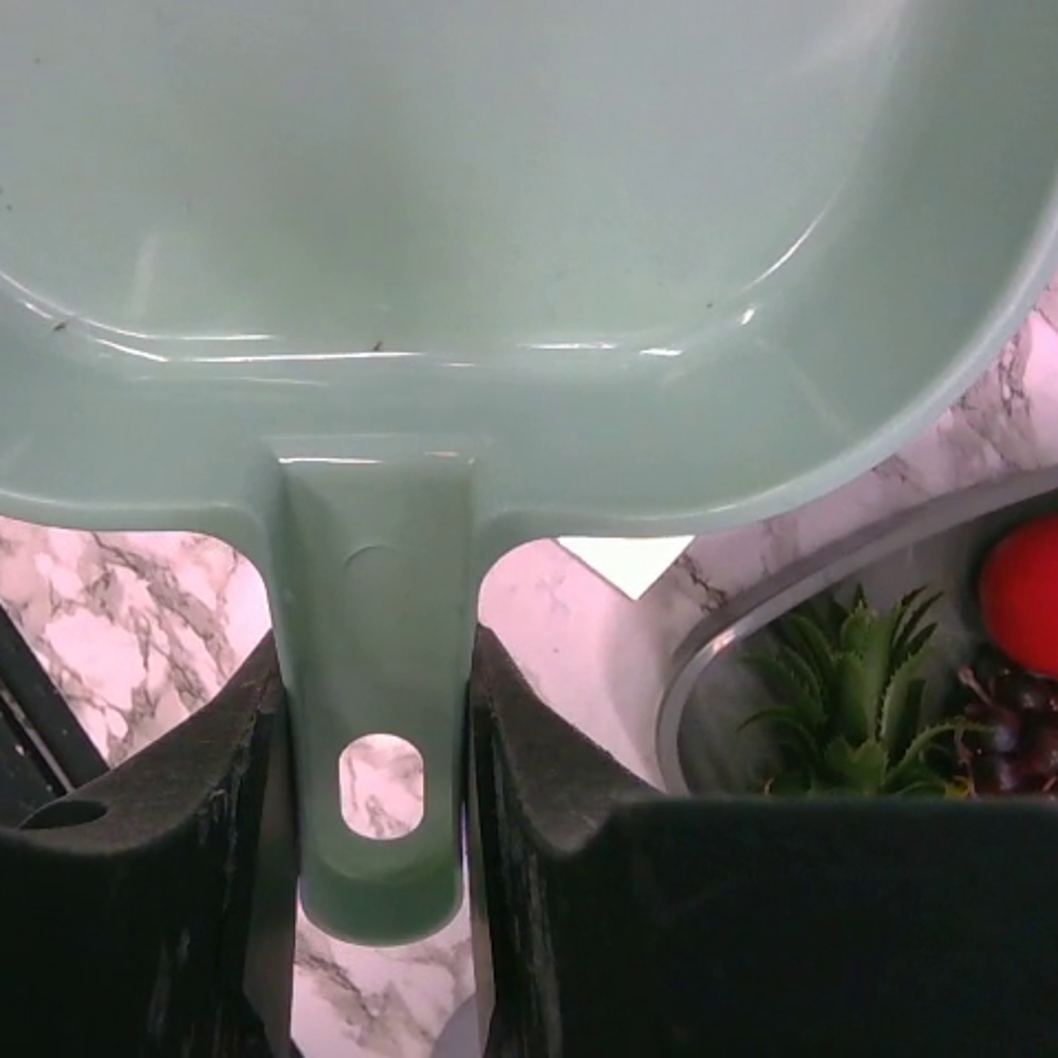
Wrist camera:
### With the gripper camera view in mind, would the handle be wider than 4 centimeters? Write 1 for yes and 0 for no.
0

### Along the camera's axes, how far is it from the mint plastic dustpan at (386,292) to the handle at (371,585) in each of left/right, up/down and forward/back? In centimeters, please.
left by 0.2, then down by 3.8, then back by 0.7

